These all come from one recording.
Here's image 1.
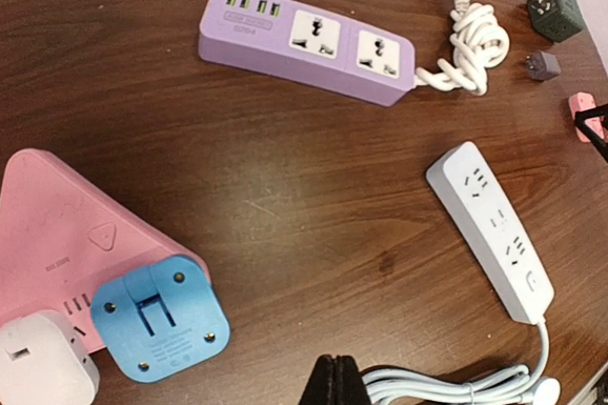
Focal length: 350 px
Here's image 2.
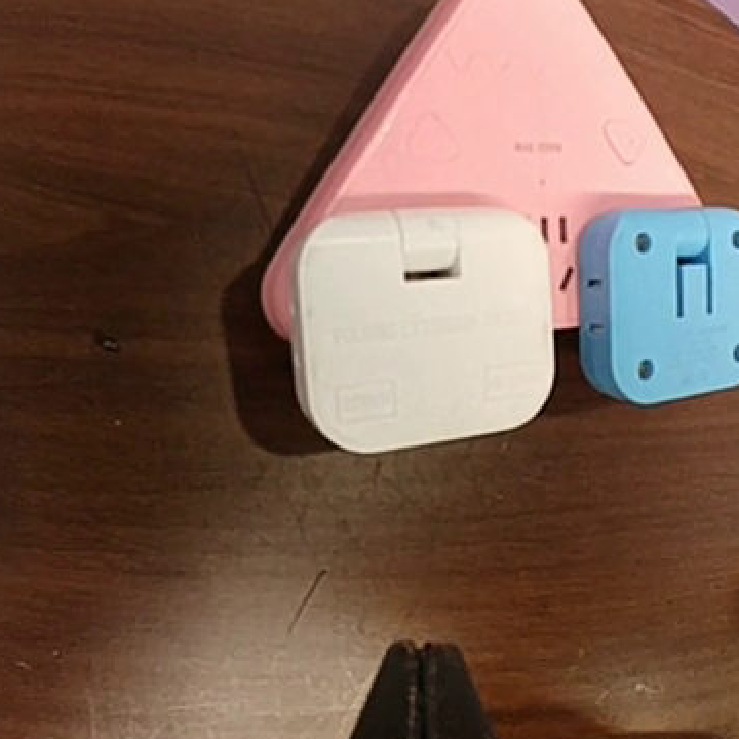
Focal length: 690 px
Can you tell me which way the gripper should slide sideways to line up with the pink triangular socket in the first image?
left
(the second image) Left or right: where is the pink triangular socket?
right
